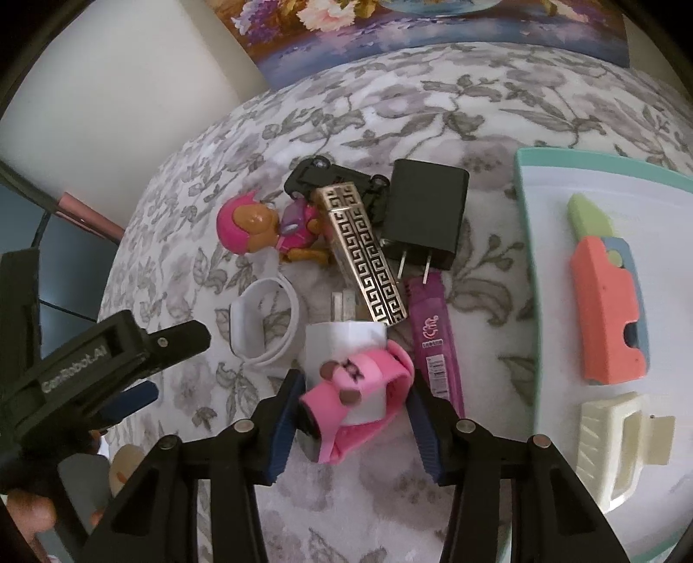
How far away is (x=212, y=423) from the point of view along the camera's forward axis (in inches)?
6.87

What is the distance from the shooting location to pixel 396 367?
97 millimetres

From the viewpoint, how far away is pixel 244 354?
0.142m

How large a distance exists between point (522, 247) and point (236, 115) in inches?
19.68

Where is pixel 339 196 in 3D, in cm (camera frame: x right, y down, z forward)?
(-0.6, -5.5, 12.8)

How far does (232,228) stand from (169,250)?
9.35 inches

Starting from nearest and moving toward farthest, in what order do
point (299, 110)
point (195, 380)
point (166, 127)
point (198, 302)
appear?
point (195, 380)
point (198, 302)
point (299, 110)
point (166, 127)

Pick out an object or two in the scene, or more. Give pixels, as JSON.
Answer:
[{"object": "pink rubbery bear-faced wristband", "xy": [360, 400]}]

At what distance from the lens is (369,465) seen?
122 millimetres

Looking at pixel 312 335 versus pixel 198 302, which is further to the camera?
pixel 198 302

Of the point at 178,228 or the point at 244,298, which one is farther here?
the point at 178,228

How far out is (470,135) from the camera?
14.9 cm

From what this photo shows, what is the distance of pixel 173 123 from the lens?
17.32 inches

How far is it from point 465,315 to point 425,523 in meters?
0.112

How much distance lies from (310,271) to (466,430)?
134mm

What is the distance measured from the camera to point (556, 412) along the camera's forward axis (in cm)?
8.9

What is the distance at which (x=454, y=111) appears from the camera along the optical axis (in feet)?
0.526

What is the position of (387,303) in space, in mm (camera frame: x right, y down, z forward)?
(18, -1, 130)
